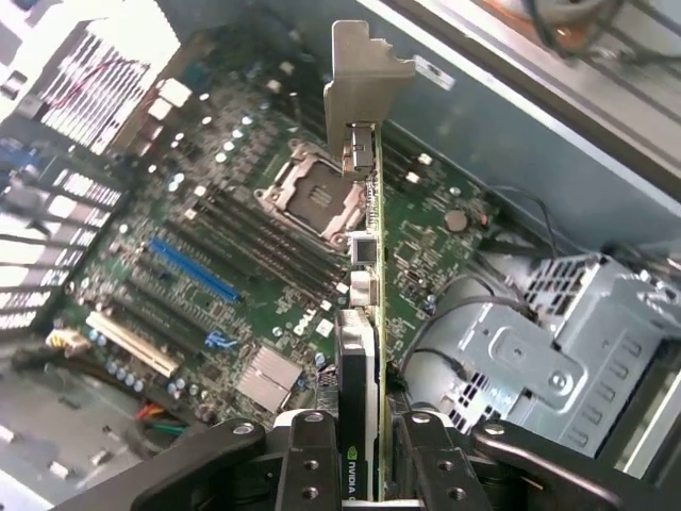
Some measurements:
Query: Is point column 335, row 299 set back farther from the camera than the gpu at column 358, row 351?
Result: Yes.
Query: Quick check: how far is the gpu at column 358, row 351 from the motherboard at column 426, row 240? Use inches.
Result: 10.5 inches.
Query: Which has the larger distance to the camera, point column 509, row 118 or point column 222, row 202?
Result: Point column 222, row 202.
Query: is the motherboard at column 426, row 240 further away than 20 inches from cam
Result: No.
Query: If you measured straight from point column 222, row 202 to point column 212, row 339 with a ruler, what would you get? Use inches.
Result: 4.7 inches.
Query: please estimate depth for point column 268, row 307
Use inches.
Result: 14.6 inches.
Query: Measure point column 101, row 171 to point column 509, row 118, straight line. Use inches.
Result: 12.1 inches.
